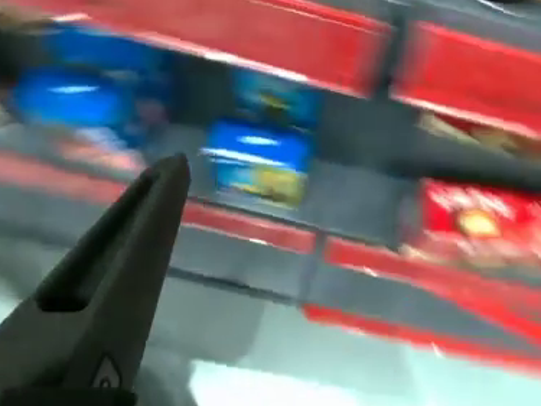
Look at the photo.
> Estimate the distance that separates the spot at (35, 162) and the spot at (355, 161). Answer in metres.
Straight line: 0.380 m.
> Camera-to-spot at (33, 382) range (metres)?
The spot at (33, 382) sits about 0.070 m away.
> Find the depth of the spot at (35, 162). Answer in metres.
Maybe 0.595 m.
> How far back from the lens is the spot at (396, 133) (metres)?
0.594 m.
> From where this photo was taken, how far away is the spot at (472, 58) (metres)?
Its depth is about 0.199 m.
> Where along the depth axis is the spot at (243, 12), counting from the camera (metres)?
The spot at (243, 12) sits about 0.211 m away.
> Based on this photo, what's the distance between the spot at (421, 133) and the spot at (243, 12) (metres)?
Somewhere around 0.435 m.
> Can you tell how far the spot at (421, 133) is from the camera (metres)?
The camera is 0.592 m from the spot at (421, 133).
